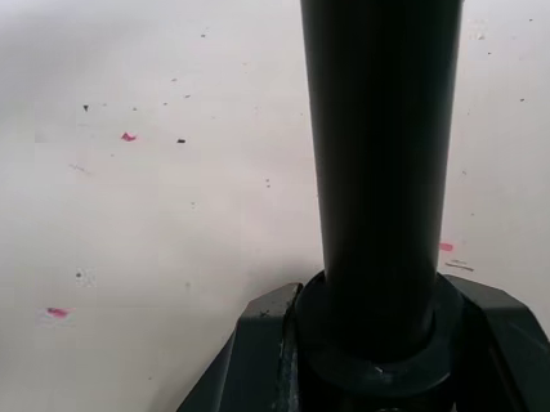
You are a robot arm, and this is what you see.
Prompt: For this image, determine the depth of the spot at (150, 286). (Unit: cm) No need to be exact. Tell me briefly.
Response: Approximately 12cm.

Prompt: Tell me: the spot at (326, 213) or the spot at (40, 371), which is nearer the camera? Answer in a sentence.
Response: The spot at (326, 213) is in front.

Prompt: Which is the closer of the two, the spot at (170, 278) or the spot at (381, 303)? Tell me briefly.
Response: The spot at (381, 303).

